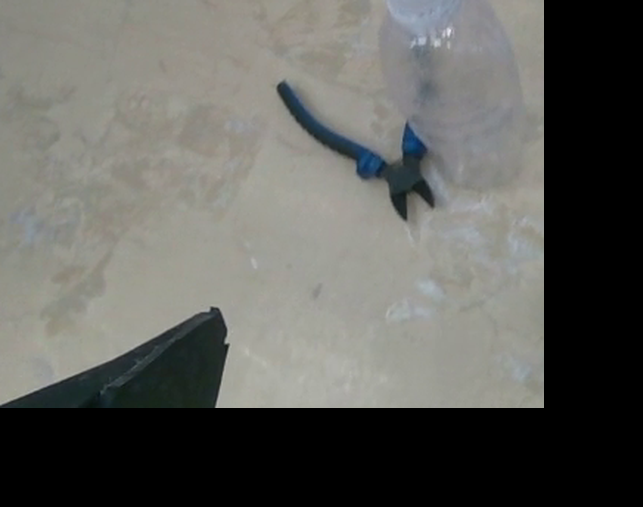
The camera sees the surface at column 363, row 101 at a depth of 473 millimeters.
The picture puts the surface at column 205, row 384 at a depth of 136 millimeters.
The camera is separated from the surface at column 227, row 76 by 529 millimeters.
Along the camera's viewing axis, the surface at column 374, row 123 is 465 millimeters out.
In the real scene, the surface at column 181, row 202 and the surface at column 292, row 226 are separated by 94 millimeters, point to point.
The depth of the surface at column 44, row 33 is 623 millimeters.
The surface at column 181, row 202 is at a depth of 513 millimeters.
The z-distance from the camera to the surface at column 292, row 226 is 469 millimeters.
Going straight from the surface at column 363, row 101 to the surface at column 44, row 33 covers 318 millimeters.
